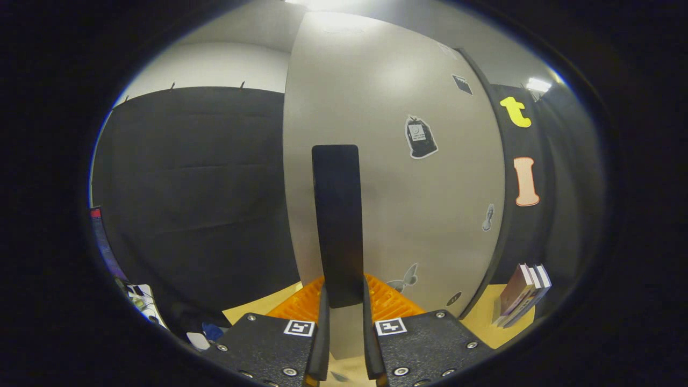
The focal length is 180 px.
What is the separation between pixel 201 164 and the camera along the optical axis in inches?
25.08

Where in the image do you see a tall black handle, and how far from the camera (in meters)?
(337, 209), 0.119 meters

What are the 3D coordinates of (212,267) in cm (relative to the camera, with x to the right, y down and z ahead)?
(-75.6, 43.0, 68.9)

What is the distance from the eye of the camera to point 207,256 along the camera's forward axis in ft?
2.218

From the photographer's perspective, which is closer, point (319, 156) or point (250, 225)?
point (319, 156)

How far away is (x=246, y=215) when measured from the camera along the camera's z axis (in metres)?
0.904

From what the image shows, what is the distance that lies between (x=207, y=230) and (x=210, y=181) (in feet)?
0.975

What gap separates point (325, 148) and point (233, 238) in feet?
3.287

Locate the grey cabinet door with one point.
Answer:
(419, 204)

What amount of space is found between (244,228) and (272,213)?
0.225m

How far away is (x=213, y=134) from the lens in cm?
65.2

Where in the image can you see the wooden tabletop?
(496, 332)

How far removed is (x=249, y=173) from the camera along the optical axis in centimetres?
89.6

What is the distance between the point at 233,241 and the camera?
82.6cm

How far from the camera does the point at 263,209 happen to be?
0.994 m

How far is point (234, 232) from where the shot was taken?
83.3 centimetres

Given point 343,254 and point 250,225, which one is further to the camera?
point 250,225

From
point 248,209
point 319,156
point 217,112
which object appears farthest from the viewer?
point 248,209

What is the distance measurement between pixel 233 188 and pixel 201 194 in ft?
0.656

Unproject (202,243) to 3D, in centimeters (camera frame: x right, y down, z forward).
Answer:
(-76.5, 25.7, 66.2)
